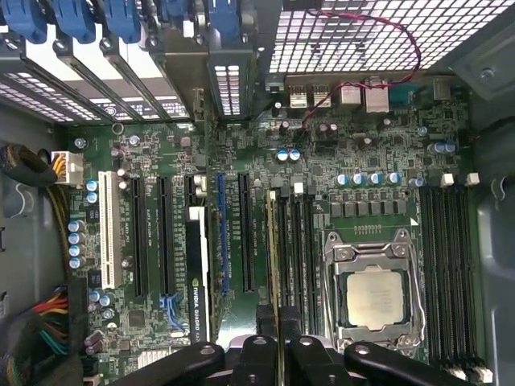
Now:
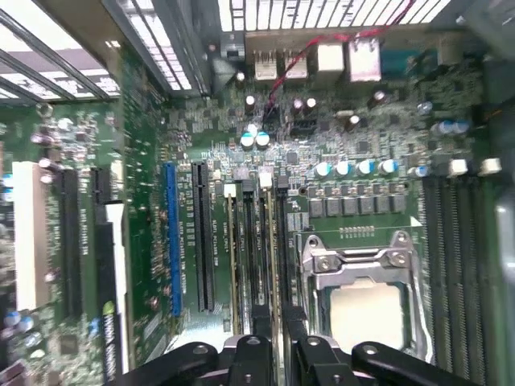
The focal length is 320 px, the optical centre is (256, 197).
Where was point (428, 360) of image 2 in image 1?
[422, 331]
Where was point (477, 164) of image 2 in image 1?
[462, 177]
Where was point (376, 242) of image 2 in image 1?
[382, 238]
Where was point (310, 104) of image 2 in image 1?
[333, 128]
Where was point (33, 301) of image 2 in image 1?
[112, 283]
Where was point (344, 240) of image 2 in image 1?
[358, 236]
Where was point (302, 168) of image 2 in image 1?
[325, 178]
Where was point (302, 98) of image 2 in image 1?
[327, 123]
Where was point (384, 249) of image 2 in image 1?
[389, 243]
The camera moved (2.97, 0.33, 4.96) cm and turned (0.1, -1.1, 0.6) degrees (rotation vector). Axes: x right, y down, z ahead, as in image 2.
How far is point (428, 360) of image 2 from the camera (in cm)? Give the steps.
Same point in image 1: (422, 331)
Lens distortion: small
Without the rotation = (422, 331) rotated by (-0.1, 1.1, -0.6) degrees = (431, 331)
Disparity in y = 331 - 360 = -29 px
Pixels from centre = 331 - 197 = 134 px
Depth = (focal length * move down - pixels from centre * move ahead) / disparity = (320 * 0.33 - 134 * 4.96) / (-29) = (105.6 - 664.64) / (-29) = -559.04 / (-29) = 19.3 cm
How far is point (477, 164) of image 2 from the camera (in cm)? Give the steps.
Same point in image 1: (462, 177)
Lens distortion: small
Without the rotation = (462, 177) rotated by (-0.1, 1.1, -0.6) degrees = (471, 175)
Disparity in y = 175 - 164 = 11 px
Pixels from centre = 175 - 197 = -22 px
Depth = (focal length * move down - pixels from centre * move ahead) / disparity = (320 * 0.33 - (-22) * 4.96) / 11 = (105.6 - (-109.12)) / 11 = 214.72 / 11 = 19.5 cm
